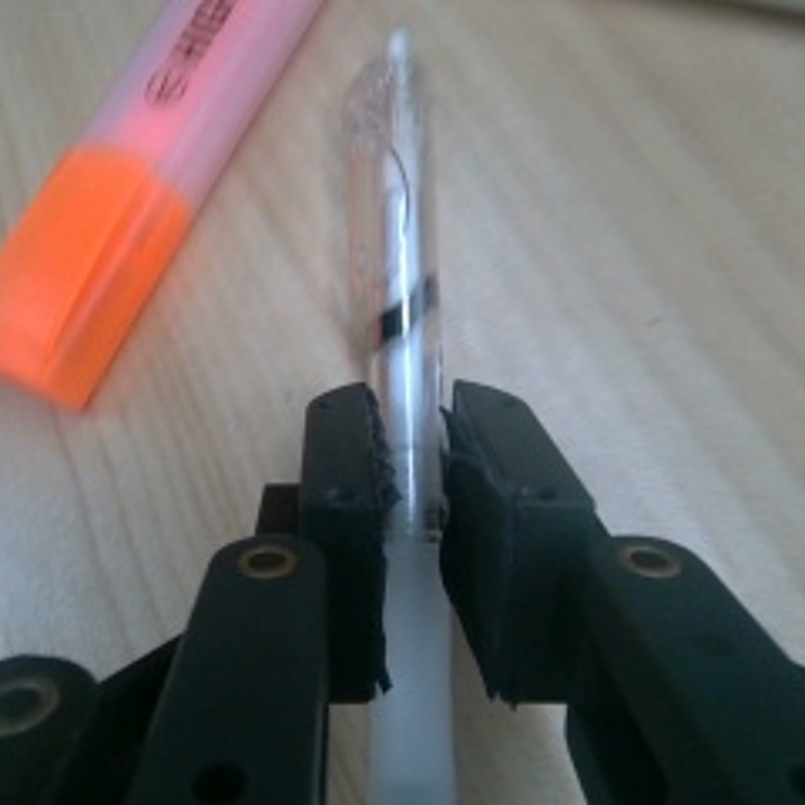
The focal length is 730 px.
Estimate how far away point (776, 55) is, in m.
0.138
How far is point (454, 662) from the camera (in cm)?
8.9
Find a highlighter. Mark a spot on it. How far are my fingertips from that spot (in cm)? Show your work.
Where the fingertips would meet: pixel (405, 444), depth ≈ 11.2 cm
Highlighter: pixel (125, 216), depth ≈ 11.6 cm
Ahead = object depth - fingertip depth = 11.6 - 11.2 = 0.4 cm
Right of the fingertips ≈ -4.4 cm
Down from the fingertips ≈ -3.6 cm
Total distance = sqrt(ahead^2 + right^2 + down^2) = sqrt(0.4^2 + (-4.4)^2 + (-3.6)^2) = 5.7 cm
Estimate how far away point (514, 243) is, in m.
0.128
